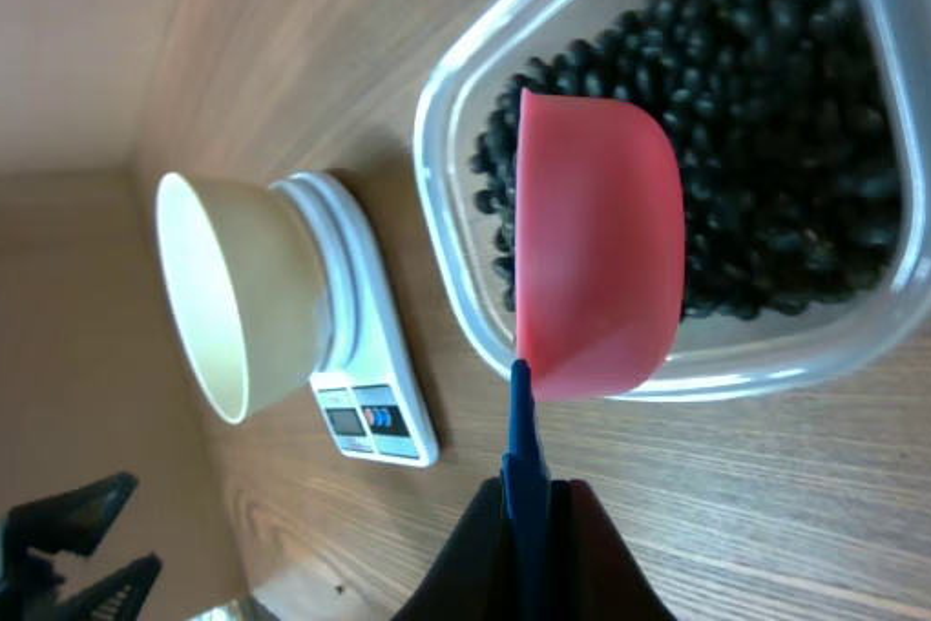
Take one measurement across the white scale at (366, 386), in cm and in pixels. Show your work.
Physical size: about 21.5 cm
Edges: (301, 172), (388, 461)
Size in the image = sqrt((388 - 301)^2 + (461 - 172)^2) = 302 px
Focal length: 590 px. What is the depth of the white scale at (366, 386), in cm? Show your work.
Depth = focal length * physical size / size in the image = 590 * 21.5 / 302 = 42.0 cm
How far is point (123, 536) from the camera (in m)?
0.952
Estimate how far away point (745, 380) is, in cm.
13.8
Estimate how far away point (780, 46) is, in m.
0.144
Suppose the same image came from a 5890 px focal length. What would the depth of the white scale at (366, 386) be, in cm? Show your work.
Depth = focal length * physical size / size in the image = 5890 * 21.5 / 302 = 419.3 cm
